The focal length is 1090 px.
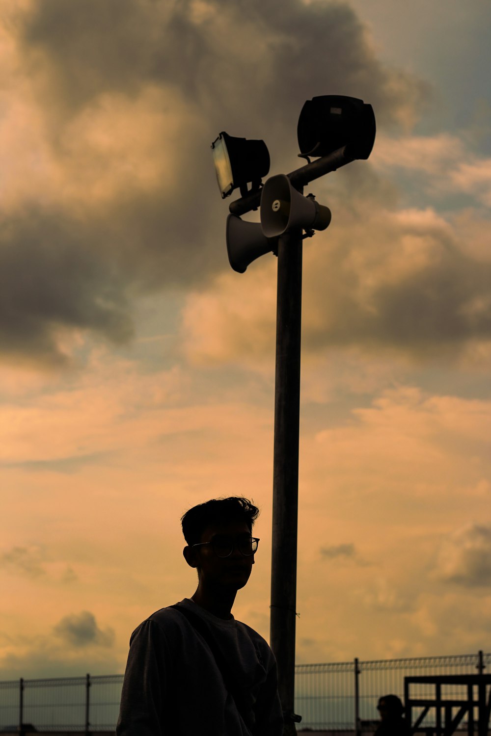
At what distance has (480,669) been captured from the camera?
14.8 meters

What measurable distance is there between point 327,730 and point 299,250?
10.8 m

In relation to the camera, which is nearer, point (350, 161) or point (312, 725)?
point (350, 161)

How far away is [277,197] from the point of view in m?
8.23

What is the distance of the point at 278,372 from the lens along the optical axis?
24.9ft

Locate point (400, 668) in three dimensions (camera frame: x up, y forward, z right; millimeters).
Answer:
(-4352, 15820, 2253)

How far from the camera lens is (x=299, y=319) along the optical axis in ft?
25.3

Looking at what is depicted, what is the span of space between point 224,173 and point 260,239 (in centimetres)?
70

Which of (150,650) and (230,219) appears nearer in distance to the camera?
(150,650)

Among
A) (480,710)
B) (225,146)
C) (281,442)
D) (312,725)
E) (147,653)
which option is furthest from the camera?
(312,725)

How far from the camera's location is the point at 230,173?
8.63 meters

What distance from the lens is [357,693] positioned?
54.2ft

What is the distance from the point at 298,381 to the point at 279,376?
138mm

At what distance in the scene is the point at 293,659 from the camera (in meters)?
7.00

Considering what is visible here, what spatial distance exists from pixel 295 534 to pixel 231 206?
3.06 metres

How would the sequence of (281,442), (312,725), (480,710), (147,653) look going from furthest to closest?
(312,725) → (480,710) → (281,442) → (147,653)

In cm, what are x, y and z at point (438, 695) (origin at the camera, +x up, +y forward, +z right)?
(-431, 1439, 254)

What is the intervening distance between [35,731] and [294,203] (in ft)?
56.2

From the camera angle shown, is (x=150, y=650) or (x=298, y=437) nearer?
(x=150, y=650)

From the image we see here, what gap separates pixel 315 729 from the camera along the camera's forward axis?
657 inches

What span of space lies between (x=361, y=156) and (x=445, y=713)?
889cm

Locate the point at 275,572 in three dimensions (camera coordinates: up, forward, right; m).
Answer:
(-1.32, 7.05, 0.20)

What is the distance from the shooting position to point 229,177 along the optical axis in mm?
8680
